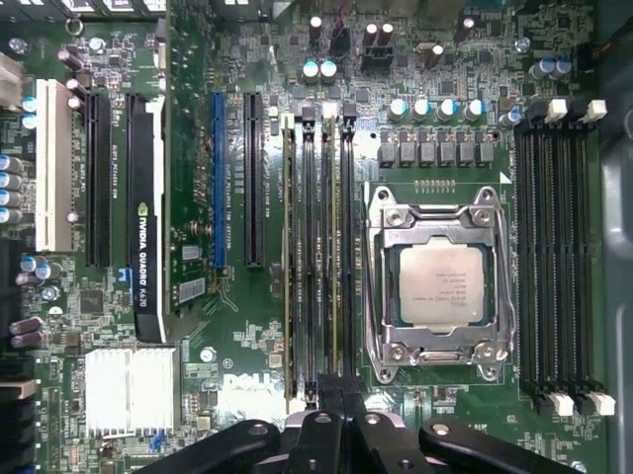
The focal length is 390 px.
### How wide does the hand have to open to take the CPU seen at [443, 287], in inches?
1.7in

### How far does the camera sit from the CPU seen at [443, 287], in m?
0.200m

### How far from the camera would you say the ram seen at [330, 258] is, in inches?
8.1in

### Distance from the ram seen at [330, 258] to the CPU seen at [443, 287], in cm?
6.0cm

